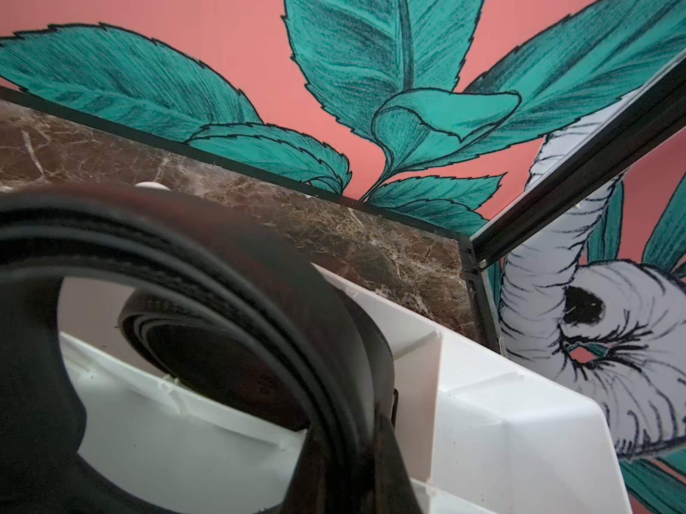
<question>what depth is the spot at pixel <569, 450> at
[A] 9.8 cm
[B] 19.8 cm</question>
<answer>B</answer>
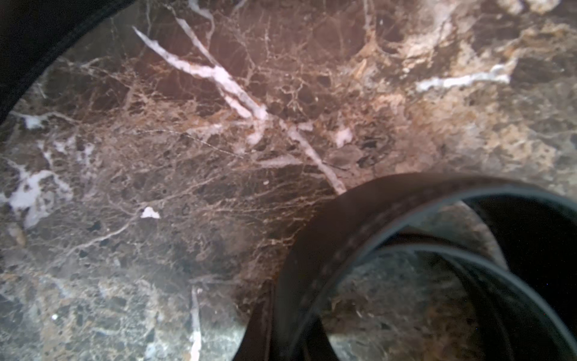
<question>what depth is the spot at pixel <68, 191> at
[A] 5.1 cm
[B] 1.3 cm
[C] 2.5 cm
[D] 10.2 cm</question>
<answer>D</answer>
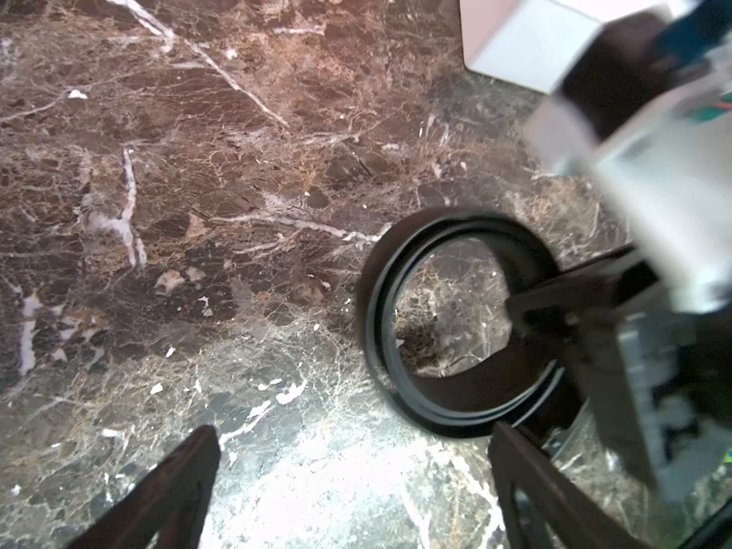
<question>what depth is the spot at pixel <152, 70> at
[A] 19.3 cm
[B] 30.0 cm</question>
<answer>A</answer>
